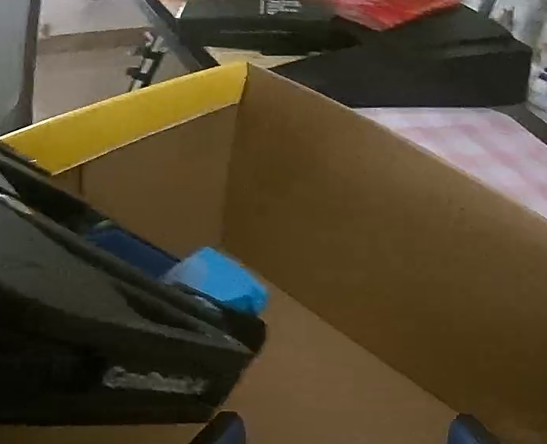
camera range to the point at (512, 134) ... 56 cm
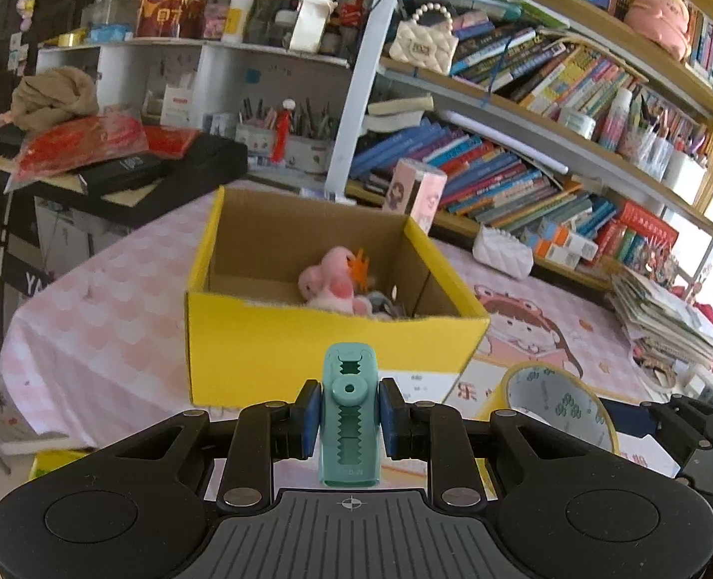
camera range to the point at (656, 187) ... 61 cm
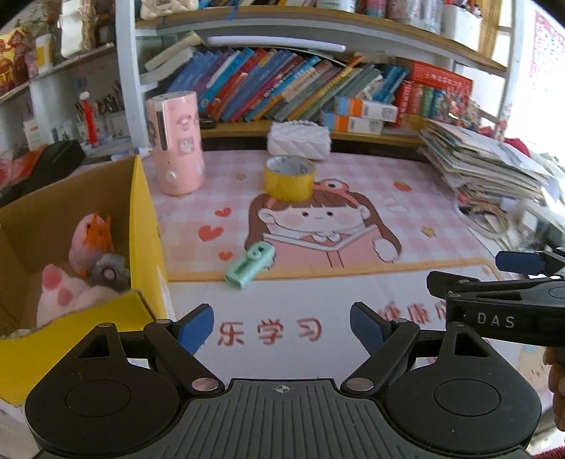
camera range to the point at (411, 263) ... 31 cm
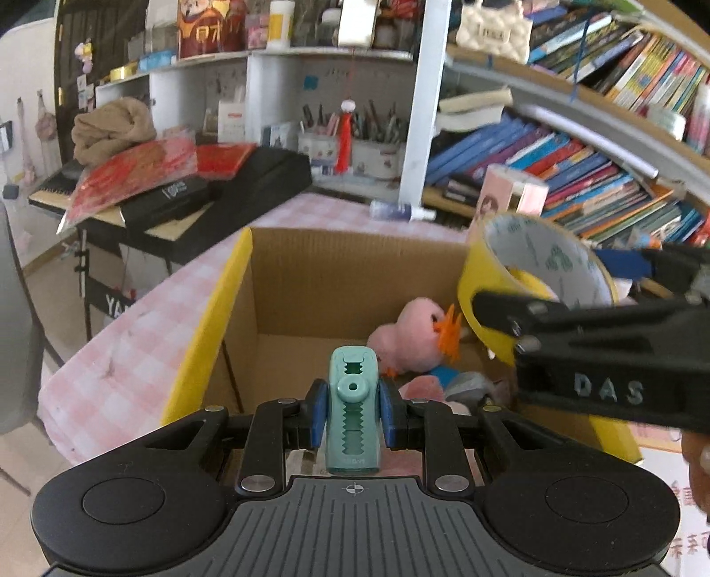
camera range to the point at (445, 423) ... 8 cm
